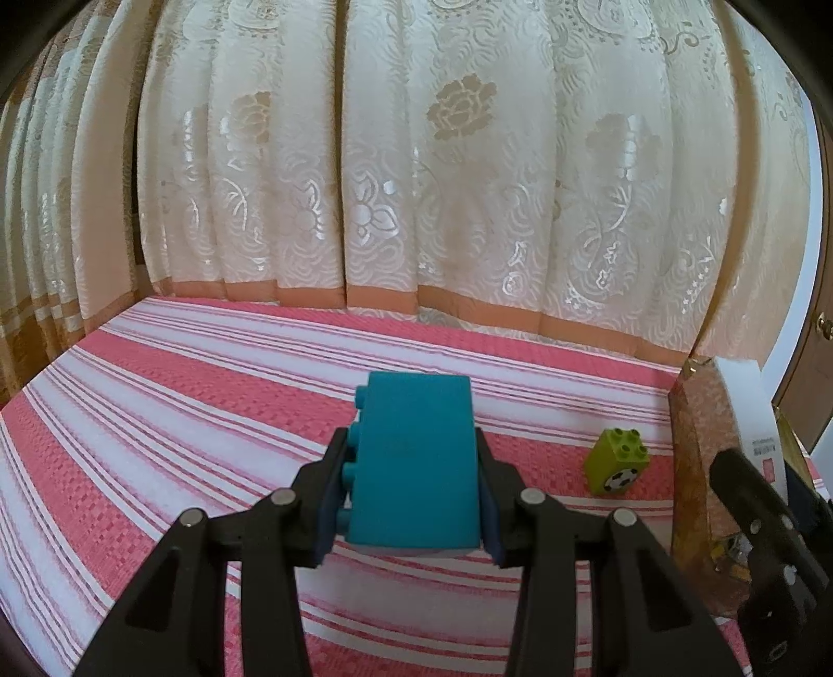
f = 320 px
Q1. Should a gripper that must stay clear of the large teal building block at (412, 480) avoid moving left from the lime green block at (617, 459), as seen by the camera?
A1. yes

Q2. Is `depth(the lime green block at (617, 459)) - depth(the large teal building block at (412, 480))` positive or negative?
A2. positive

Q3. If the large teal building block at (412, 480) tows the lime green block at (617, 459) behind it, which way is the pair heading in the image, right or left?
A3. left

Q4. Where should a robot be, left or right of the pink-and-white striped cloth at (180, 405), to push it away from the side edge of the picture it's nearest?
A4. left

Q5. Would it be a mistake to say the large teal building block at (412, 480) is farther from the camera than the lime green block at (617, 459)?
A5. yes

